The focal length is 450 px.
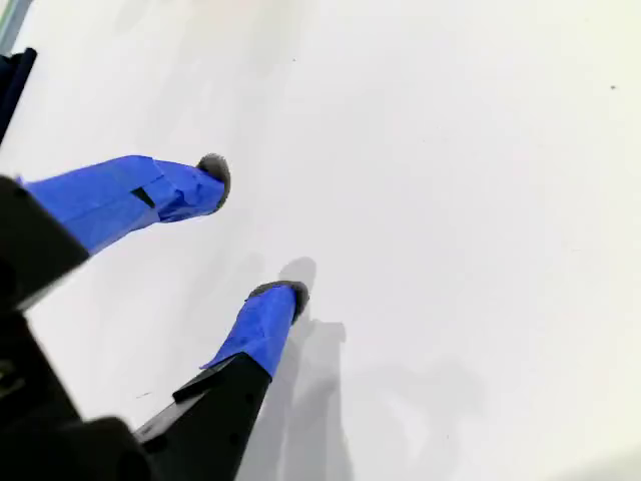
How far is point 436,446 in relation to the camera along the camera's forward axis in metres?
0.12

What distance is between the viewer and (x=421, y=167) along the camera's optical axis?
0.494 feet

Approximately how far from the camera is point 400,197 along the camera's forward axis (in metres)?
0.15

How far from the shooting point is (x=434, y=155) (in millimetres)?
149

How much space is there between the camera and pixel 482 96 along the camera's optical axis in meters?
0.15

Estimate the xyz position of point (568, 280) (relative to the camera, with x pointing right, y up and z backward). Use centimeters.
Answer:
(6.4, -1.0, -11.8)

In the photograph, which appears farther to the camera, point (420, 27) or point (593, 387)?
point (420, 27)

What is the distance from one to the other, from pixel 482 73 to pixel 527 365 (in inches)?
3.62

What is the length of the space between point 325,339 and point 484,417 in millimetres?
55

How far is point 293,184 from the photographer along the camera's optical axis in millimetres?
180

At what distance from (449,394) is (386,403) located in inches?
0.77

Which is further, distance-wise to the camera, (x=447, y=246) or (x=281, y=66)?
(x=281, y=66)

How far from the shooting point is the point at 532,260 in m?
0.12

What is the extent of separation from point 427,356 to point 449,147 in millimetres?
66

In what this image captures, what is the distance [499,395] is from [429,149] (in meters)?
0.08

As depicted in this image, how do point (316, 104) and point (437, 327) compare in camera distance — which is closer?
point (437, 327)

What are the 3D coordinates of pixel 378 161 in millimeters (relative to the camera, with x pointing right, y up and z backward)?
(19, 28, -161)

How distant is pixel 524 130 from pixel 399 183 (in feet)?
0.13

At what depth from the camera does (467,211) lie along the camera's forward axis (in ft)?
0.45

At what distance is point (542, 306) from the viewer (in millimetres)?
120

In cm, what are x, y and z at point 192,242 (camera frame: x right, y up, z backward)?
(-5.9, -0.1, -20.3)
